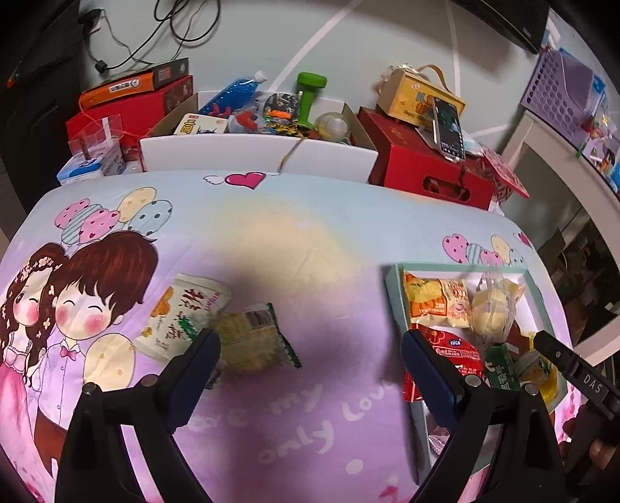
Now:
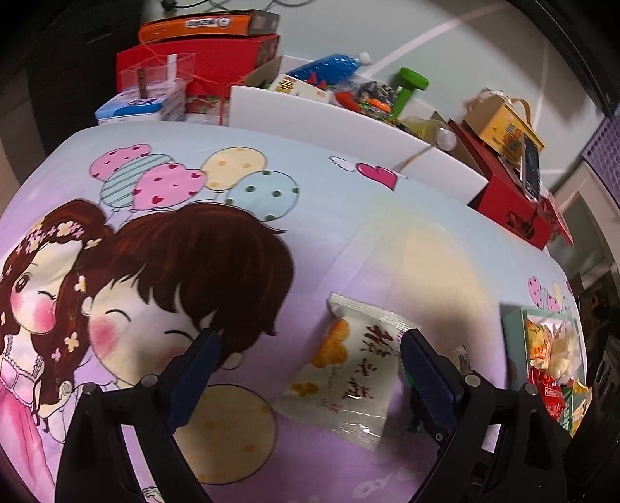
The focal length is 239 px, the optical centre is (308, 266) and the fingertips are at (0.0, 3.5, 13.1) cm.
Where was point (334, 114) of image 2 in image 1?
[215, 140]
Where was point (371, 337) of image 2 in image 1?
[187, 297]
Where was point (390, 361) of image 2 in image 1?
[200, 313]
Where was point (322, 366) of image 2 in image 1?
[155, 316]
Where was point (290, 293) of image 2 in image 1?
[153, 277]
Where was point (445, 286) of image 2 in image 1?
[288, 256]
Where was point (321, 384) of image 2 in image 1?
[154, 328]
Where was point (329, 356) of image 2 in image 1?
[159, 310]
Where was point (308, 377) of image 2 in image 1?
[148, 324]
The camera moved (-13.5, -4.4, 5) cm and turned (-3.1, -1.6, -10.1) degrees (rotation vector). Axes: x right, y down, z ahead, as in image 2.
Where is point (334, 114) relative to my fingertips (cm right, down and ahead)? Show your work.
In image 1: (215, 140)
Lens distortion: too large to triangulate
Depth ≈ 24.9 cm
Right of the camera ≈ 3.2 cm
Down from the camera ≈ -18.7 cm
From the fingertips = (right, down, depth) - fingertips = (3.2, -18.7, 24.9) - (0.0, 3.5, 13.1) = (3.2, -22.2, 11.8) cm
Between the fingers? no
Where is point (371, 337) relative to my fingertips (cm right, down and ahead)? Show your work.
In image 1: (187, 297)
Lens distortion: too large to triangulate
Depth ≈ 13.2 cm
Right of the camera ≈ 3.6 cm
Down from the camera ≈ 4.2 cm
From the fingertips = (right, down, depth) - fingertips = (3.6, 4.2, 13.2) - (0.0, 3.5, 13.1) = (3.6, 0.7, 0.1) cm
Between the fingers? maybe
